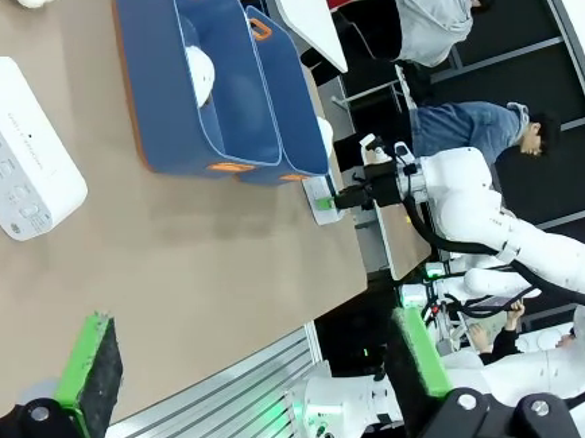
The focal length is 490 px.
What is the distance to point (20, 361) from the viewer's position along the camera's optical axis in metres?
0.334

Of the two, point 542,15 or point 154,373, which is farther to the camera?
point 542,15

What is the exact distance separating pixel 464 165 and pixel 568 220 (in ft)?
12.817

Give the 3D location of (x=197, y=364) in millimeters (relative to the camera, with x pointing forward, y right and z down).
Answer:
(536, -106, 167)

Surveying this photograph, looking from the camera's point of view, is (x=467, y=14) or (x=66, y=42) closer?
(x=66, y=42)

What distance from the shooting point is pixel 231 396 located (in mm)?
822

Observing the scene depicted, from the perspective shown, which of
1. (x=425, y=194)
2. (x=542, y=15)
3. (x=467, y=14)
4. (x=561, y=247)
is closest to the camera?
(x=561, y=247)

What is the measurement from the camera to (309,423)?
1002 millimetres

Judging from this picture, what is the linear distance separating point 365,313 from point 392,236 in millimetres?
363

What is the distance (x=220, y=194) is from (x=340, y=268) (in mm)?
447

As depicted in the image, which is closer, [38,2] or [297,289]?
[38,2]

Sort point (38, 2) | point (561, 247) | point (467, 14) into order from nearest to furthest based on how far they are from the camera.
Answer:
1. point (38, 2)
2. point (561, 247)
3. point (467, 14)

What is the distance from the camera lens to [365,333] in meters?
2.176

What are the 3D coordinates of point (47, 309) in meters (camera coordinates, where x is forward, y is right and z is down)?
(0.372, -0.204, 0.079)

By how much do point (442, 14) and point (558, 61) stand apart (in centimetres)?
189.3

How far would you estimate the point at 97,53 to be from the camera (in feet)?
1.655

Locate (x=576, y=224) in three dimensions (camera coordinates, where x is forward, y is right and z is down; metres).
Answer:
(4.041, 2.646, 0.079)

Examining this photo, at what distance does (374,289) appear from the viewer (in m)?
2.141

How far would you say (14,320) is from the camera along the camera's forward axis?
0.339 meters

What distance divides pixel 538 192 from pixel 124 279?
442.4 cm

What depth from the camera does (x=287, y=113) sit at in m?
0.882

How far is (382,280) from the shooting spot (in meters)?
2.184

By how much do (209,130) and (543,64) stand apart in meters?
4.192
